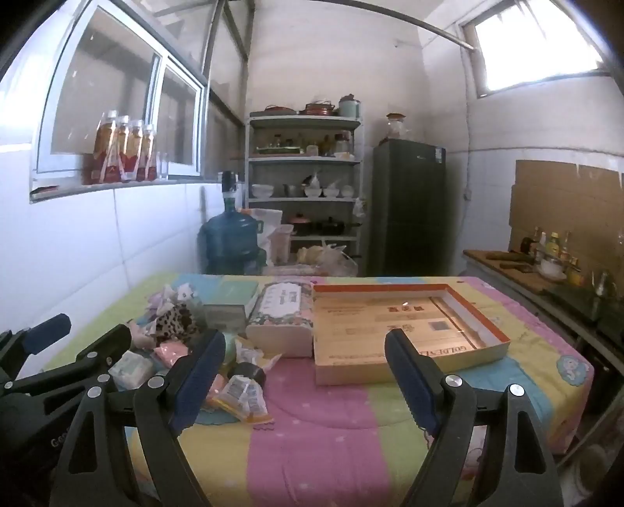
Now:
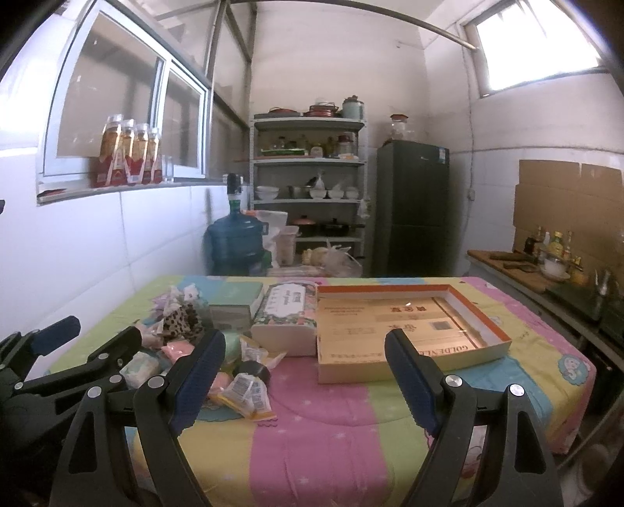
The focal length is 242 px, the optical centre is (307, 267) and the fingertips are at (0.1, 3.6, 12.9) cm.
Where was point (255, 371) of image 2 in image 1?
[250, 373]
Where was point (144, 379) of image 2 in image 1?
[139, 380]
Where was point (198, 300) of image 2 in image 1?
[192, 300]
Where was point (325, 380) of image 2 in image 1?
[323, 381]
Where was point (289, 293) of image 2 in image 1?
[285, 292]
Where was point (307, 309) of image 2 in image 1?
[304, 309]
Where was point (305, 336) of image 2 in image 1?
[302, 336]
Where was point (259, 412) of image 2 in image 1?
[255, 415]
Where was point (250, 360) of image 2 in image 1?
[245, 362]
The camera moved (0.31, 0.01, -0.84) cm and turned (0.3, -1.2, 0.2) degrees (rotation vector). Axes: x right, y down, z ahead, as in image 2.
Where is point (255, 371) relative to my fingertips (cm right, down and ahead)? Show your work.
In image 1: (250, 373)
Lens distortion: small
Without the rotation = (250, 373) rotated by (-0.3, 1.2, -0.2) degrees = (256, 374)
Shift in y = 374 - 371 = 3 px, too small to triangulate
Estimated depth ≈ 24.5 cm
Right of the camera ≈ -5.7 cm
Down from the camera ≈ 11.6 cm
From the fingertips = (right, down, depth) - fingertips = (-5.7, 11.6, 24.5) - (0.1, 3.6, 12.9) = (-5.8, 8.0, 11.6) cm
Would closing now pinch that exact spot? no
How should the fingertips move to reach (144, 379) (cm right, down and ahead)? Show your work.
In image 1: (139, 380)
Lens distortion: too large to triangulate
Estimated depth ≈ 22.5 cm
Right of the camera ≈ -20.2 cm
Down from the camera ≈ 14.0 cm
From the fingertips = (right, down, depth) - fingertips = (-20.2, 14.0, 22.5) - (0.1, 3.6, 12.9) = (-20.3, 10.4, 9.6) cm
Would closing now pinch that exact spot? no
